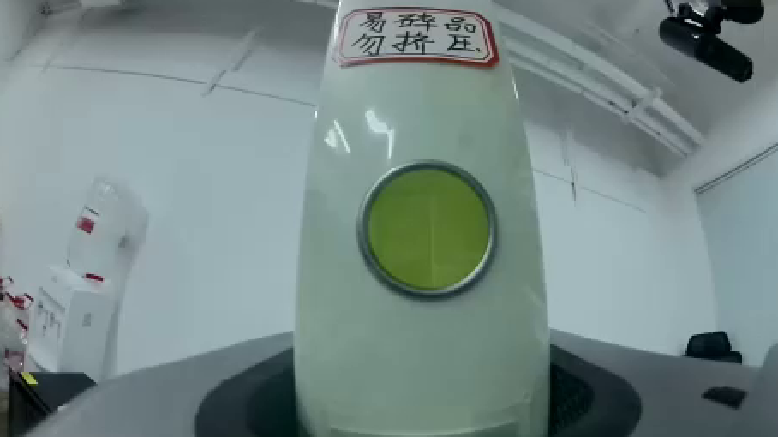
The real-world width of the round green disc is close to 1.6 inches.
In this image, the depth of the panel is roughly 2.6 inches.
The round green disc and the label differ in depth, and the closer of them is the round green disc.
